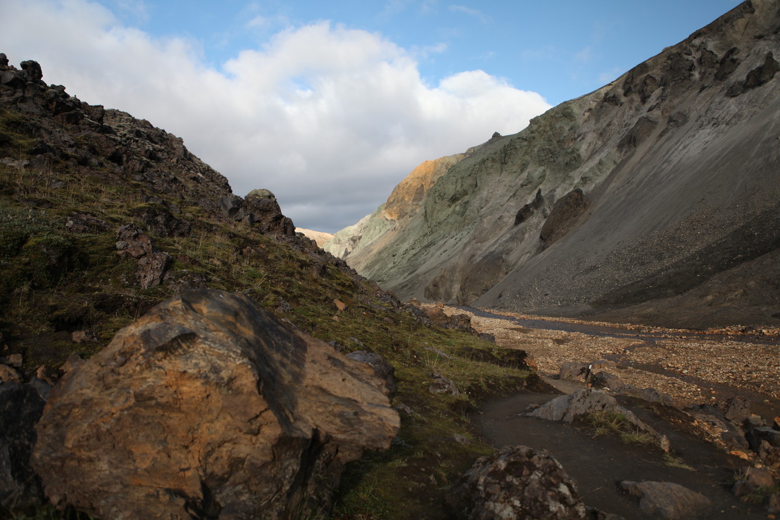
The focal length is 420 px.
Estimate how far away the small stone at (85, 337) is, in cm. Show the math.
Edges: (71, 337), (96, 335)
Physical size ≈ 36.3 cm
Size in pixels = √((96 − 71)² + (337 − 335)²) = 25 px
Depth = focal length × physical size ÷ size in pixels = 420 × 36.3 ÷ 25 = 609.8 cm
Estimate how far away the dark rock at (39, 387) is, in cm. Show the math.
Edges: (29, 382), (50, 394)
Physical size ≈ 23.3 cm
Size in pixels = √((50 − 29)² + (394 − 382)²) = 24 px
Depth = focal length × physical size ÷ size in pixels = 420 × 23.3 ÷ 24 = 407.8 cm
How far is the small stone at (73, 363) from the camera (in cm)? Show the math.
Edges: (79, 355), (63, 373)
Physical size ≈ 22.0 cm
Size in pixels = √((79 − 63)² + (373 − 355)²) = 24 px
Depth = focal length × physical size ÷ size in pixels = 420 × 22.0 ÷ 24 = 385.0 cm
